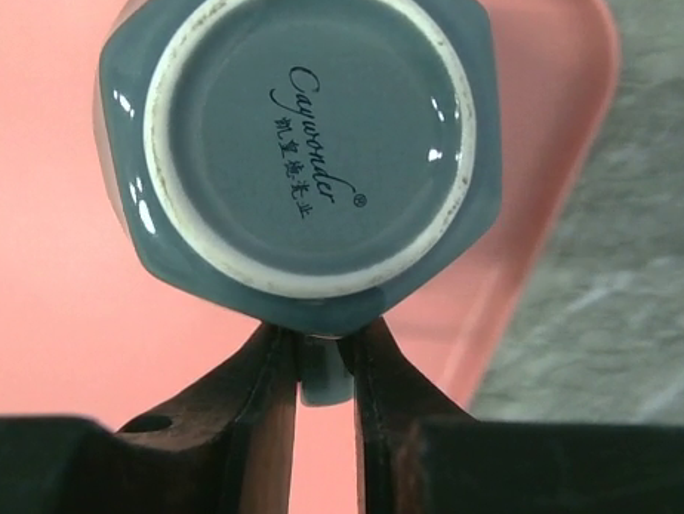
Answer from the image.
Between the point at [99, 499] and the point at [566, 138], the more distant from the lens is the point at [566, 138].
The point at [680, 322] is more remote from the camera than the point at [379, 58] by 14.2 cm.
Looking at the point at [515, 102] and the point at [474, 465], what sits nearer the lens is the point at [474, 465].
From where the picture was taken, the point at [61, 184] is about 21.4 cm away.
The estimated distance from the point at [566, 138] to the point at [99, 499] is 19.3 cm.
